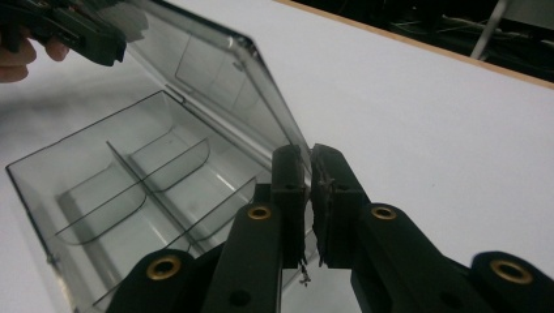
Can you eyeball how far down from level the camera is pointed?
about 48 deg
